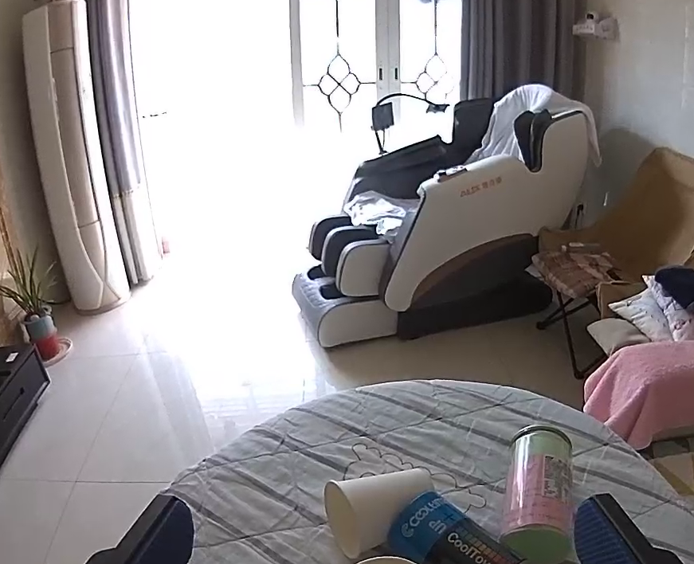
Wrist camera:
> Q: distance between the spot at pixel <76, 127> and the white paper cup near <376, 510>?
The estimated distance from the white paper cup near <376, 510> to the spot at pixel <76, 127> is 8.2 feet.
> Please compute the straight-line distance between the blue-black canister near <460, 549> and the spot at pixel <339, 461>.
The actual distance between the blue-black canister near <460, 549> and the spot at pixel <339, 461> is close to 0.7 feet.
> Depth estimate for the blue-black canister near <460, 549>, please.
The distance between the lens and the blue-black canister near <460, 549> is 1.1 feet.
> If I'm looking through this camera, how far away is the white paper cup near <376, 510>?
From the lens, the white paper cup near <376, 510> is about 1.2 feet away.
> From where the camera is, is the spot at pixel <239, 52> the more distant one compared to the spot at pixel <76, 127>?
Yes
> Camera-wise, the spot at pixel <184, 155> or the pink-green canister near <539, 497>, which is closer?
Between the pink-green canister near <539, 497> and the spot at pixel <184, 155>, the nearer to the camera turns out to be the pink-green canister near <539, 497>.
